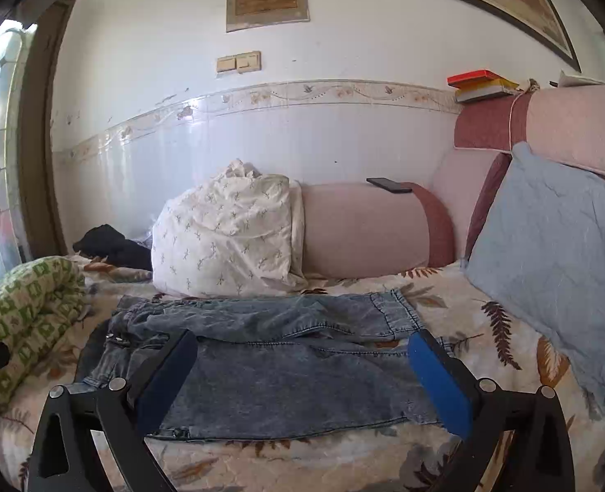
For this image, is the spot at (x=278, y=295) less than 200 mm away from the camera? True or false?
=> false
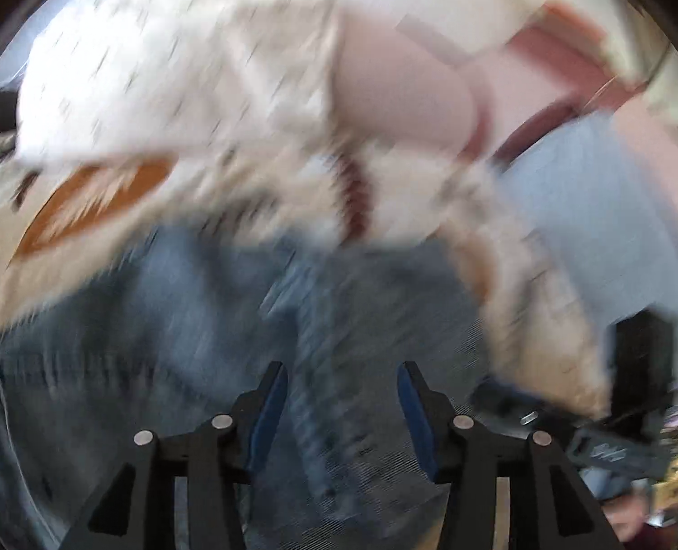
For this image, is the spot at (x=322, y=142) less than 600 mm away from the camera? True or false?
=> true
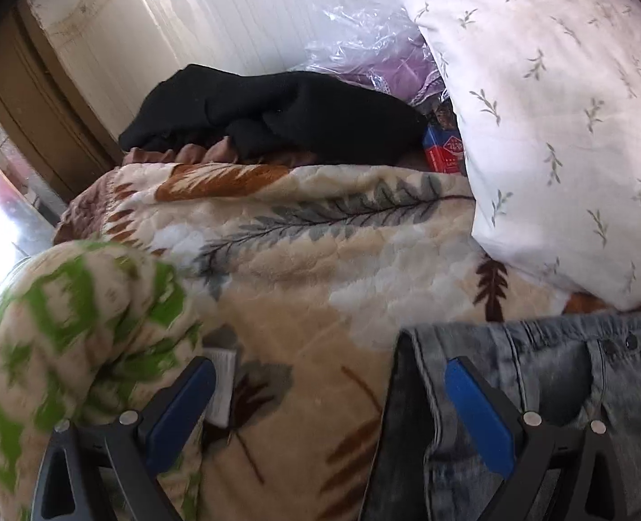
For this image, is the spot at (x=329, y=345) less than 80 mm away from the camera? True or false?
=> false
